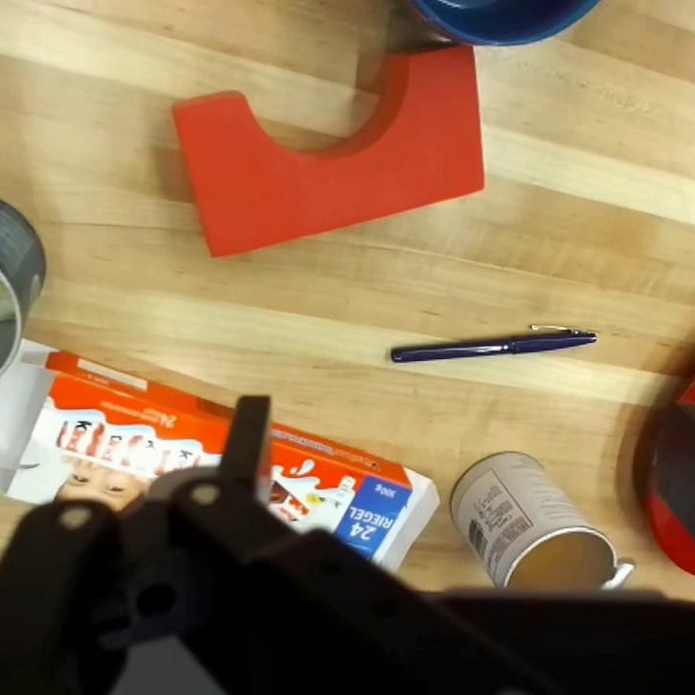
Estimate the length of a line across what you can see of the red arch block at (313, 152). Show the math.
Physical span ≈ 14.9 cm
Edge pixels: (191, 182), (478, 112)
Apparent span = √((478 − 191)² + (182 − 112)²) = 295 px
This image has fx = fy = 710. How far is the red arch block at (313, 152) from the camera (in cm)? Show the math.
Depth = focal length × physical span ÷ apparent span = 710 × 14.9 ÷ 295 = 35.9 cm
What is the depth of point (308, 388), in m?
0.441
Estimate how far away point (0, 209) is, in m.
0.342
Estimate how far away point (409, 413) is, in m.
0.471
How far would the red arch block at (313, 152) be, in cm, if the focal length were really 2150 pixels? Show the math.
Depth = focal length × physical span ÷ apparent span = 2150 × 14.9 ÷ 295 = 108.6 cm
